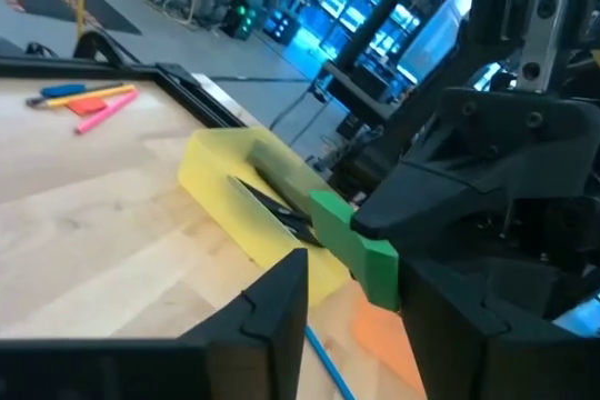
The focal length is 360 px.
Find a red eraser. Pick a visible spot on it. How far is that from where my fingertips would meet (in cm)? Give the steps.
Where the fingertips would meet: at (353, 267), depth ≈ 11.0 cm
Red eraser: at (87, 106), depth ≈ 44.0 cm
Ahead = object depth - fingertip depth = 44.0 - 11.0 = 33.0 cm
Right of the fingertips ≈ -29.8 cm
Down from the fingertips ≈ -14.0 cm
Distance = √(ahead² + right² + down²) = √(33.0² + (-29.8)² + (-14.0)²) = 46.6 cm
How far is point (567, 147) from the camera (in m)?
0.111
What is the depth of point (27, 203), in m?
0.302
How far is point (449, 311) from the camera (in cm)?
7.1
